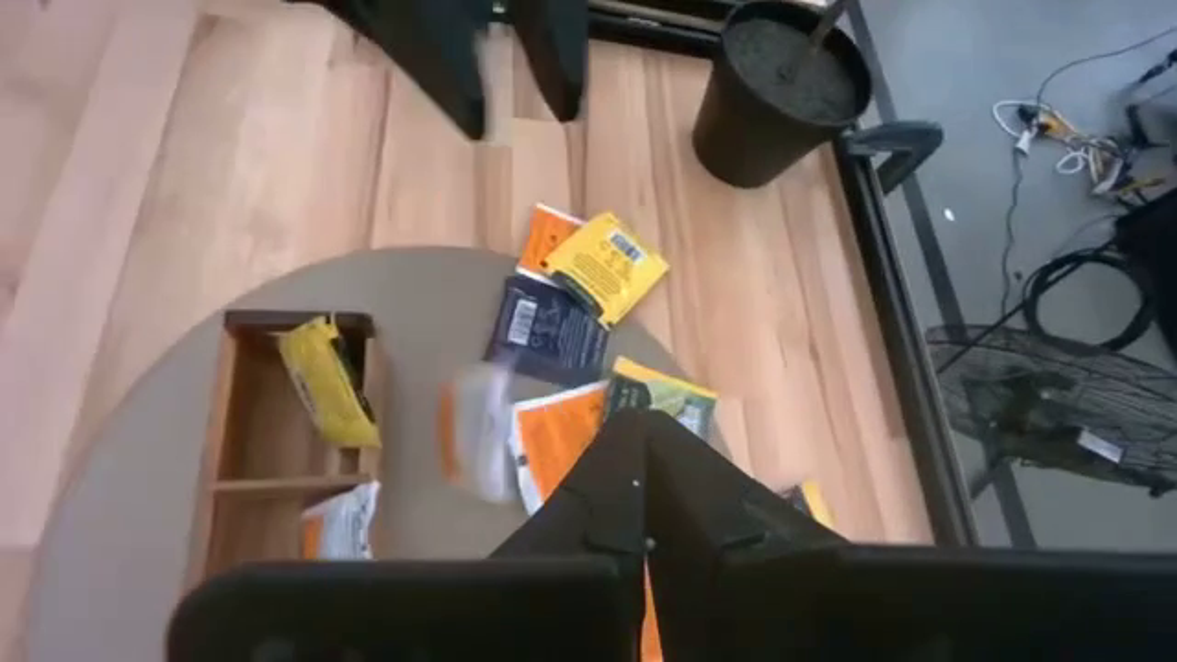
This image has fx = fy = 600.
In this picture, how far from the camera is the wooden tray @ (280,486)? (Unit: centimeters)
27.7 cm.
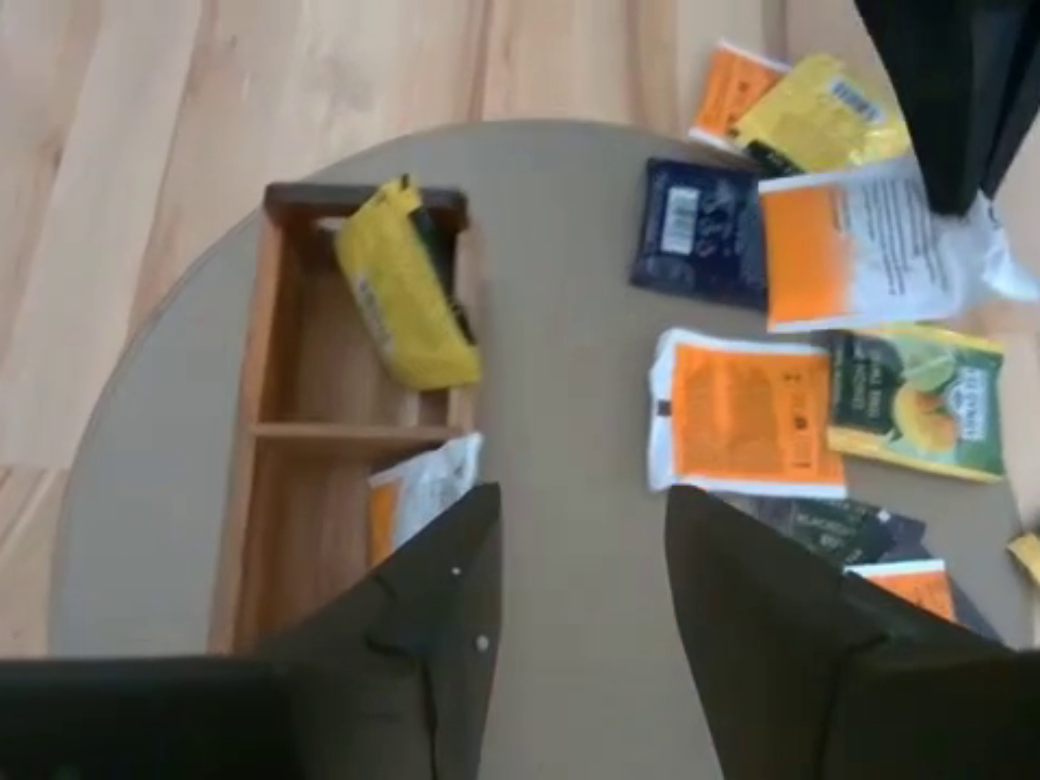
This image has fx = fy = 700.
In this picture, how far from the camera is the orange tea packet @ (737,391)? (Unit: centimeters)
28.8 cm.
